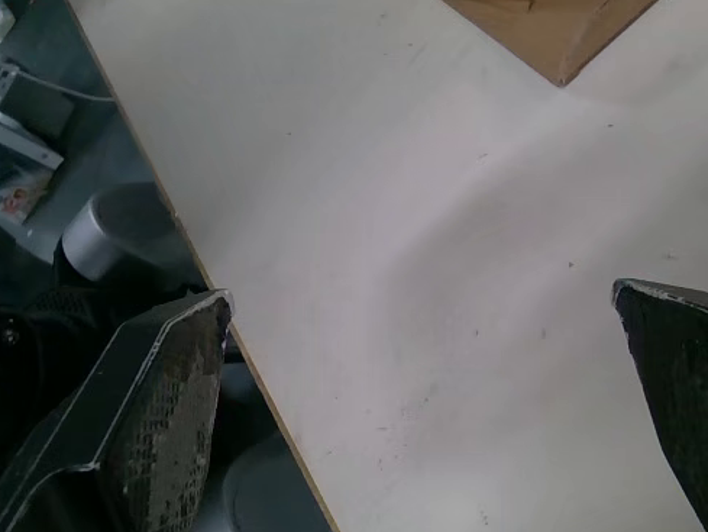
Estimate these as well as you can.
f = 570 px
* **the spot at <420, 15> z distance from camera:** 18 cm
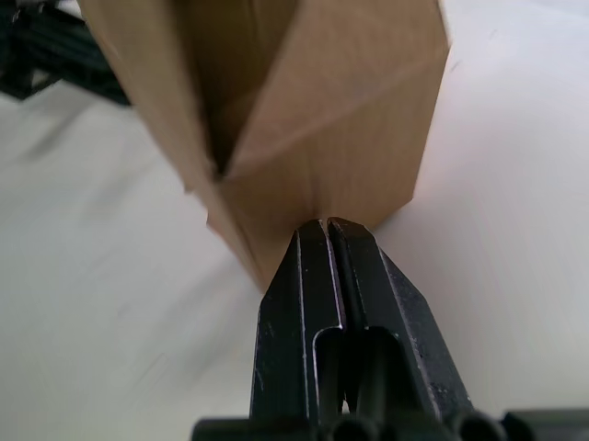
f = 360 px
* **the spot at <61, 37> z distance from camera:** 15 cm
